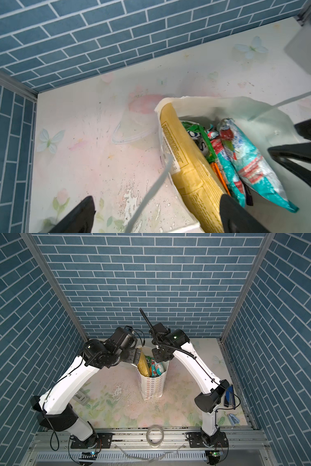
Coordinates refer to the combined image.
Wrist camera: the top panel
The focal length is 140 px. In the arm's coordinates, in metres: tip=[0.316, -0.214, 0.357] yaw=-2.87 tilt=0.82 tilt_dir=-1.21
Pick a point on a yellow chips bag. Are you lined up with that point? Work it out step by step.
Yellow chips bag: pixel (188, 157)
Where the gripper would land, going straight down: (165, 181)
Gap right in the image ≈ 0.038 m
Gap up in the image ≈ 0.037 m
Image right, in the arm's axes = (cos(yaw), sin(yaw)) = (cos(-2.87), sin(-2.87)) = (-0.963, -0.268)
Image up, in the arm's axes = (-sin(yaw), cos(yaw)) = (0.268, -0.963)
Move = gap right × image right + gap up × image up = 0.038 × (-0.963, -0.268) + 0.037 × (0.268, -0.963) = (-0.027, -0.046) m
Goal = tip + move = (0.316, -0.214) + (-0.027, -0.046) = (0.289, -0.260) m
Length of the move = √((-0.027)² + (-0.046)²) = 0.053 m
Lined up (within 0.02 m)? 0.053 ≥ 0.02, so no
